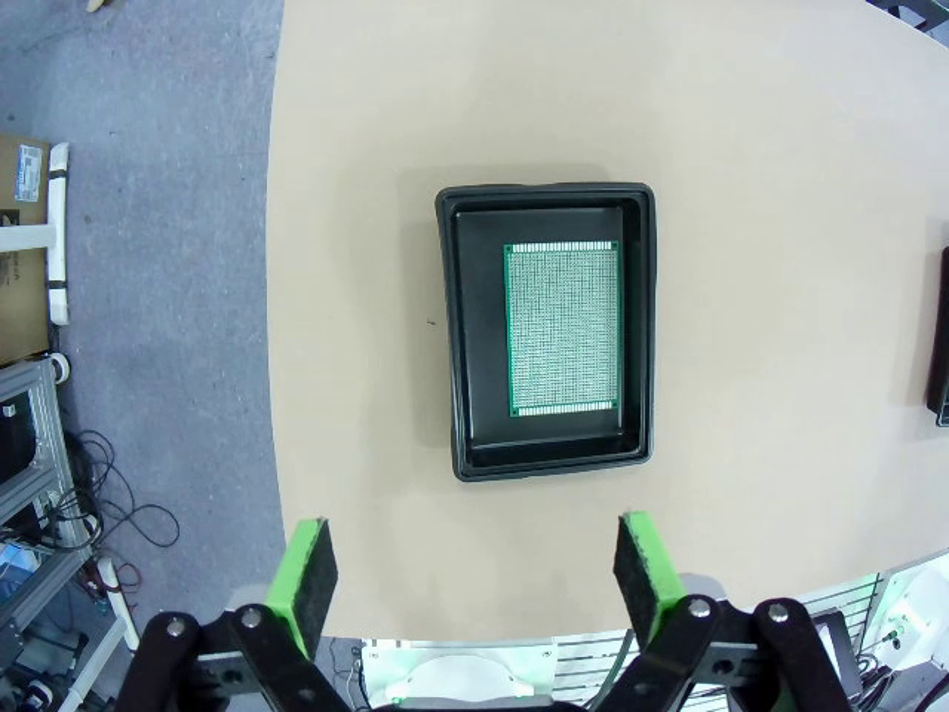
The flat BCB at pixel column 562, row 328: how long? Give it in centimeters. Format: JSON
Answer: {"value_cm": 11.9}
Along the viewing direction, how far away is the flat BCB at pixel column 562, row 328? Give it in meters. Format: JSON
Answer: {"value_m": 0.360}
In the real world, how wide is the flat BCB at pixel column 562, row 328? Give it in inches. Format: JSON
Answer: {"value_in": 3.1}
